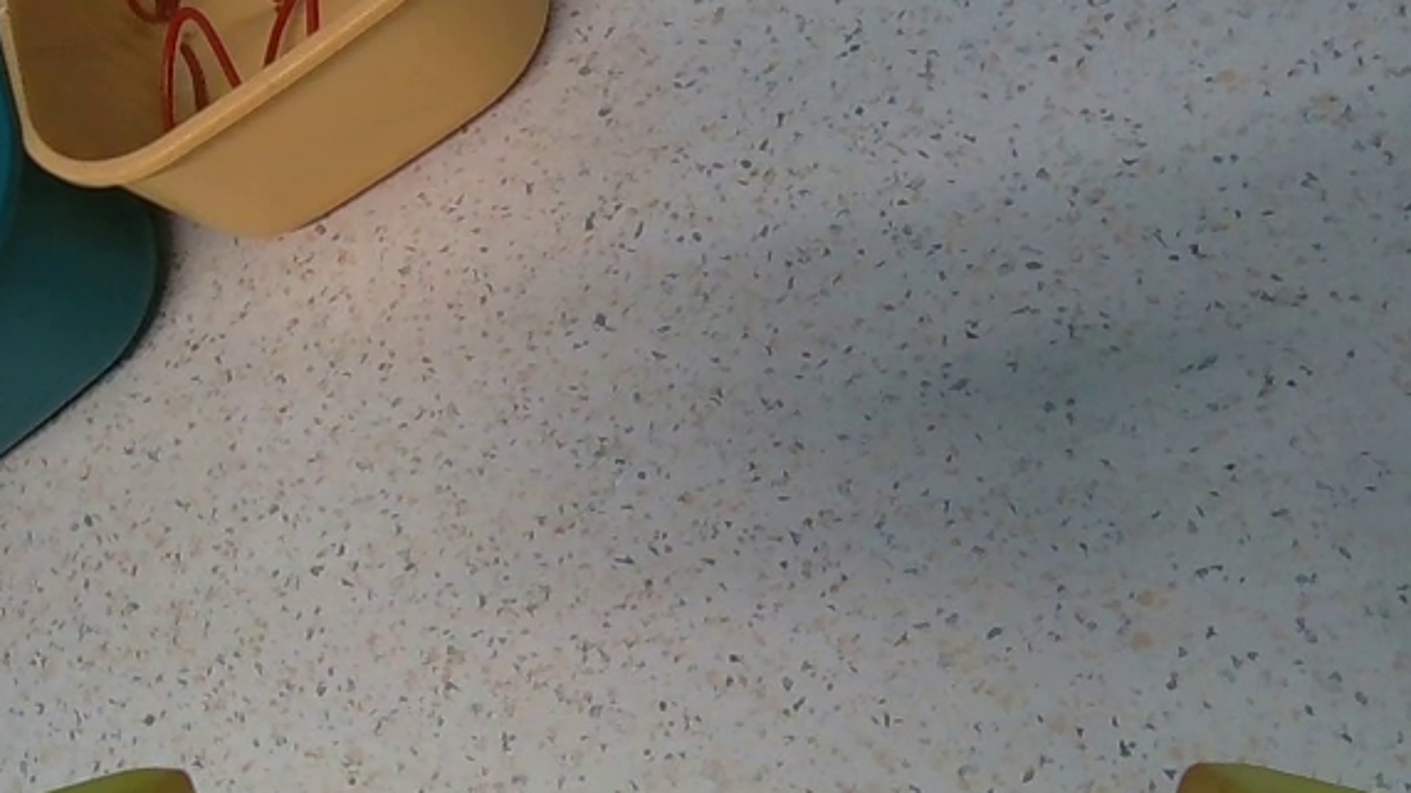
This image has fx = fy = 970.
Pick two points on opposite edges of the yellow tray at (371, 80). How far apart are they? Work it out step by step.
Physical size ≈ 16.0 cm
Opposite edges: (3, 46), (539, 46)
Size in pixels = 539 − 3 = 536 px
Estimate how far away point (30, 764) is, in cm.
30.0
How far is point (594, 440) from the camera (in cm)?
26.1
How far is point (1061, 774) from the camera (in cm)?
20.3
